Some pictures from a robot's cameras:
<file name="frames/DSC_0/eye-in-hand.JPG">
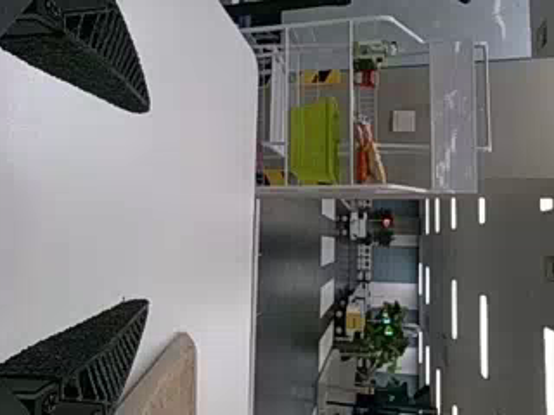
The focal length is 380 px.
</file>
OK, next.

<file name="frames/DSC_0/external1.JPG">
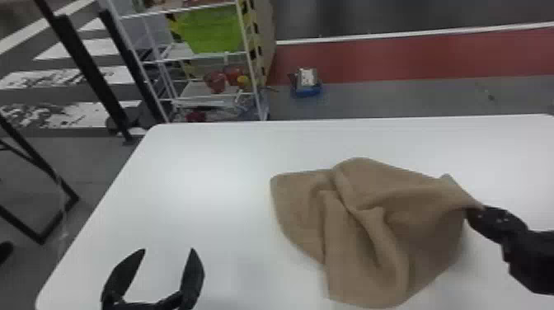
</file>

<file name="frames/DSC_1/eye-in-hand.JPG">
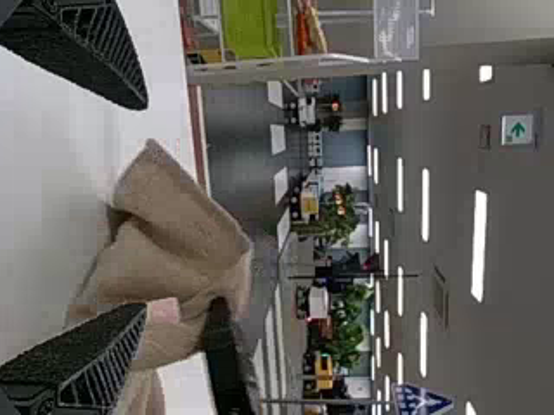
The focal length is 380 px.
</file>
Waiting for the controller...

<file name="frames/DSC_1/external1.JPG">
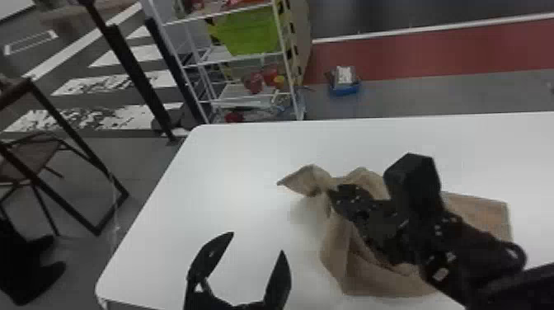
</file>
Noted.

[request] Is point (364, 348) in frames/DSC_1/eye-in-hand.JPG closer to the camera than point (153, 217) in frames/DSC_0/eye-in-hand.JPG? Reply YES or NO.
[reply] NO
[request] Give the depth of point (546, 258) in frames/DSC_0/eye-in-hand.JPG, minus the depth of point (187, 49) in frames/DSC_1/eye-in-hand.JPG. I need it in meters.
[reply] 2.04 meters
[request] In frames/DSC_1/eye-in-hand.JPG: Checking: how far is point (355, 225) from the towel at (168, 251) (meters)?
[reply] ~7.20 meters
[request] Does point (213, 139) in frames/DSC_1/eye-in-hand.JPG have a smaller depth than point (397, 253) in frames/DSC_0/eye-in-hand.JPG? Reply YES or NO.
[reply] YES
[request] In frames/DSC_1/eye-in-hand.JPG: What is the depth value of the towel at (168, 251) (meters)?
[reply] ~0.40 meters
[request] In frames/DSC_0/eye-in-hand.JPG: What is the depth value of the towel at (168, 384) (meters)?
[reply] ~0.39 meters
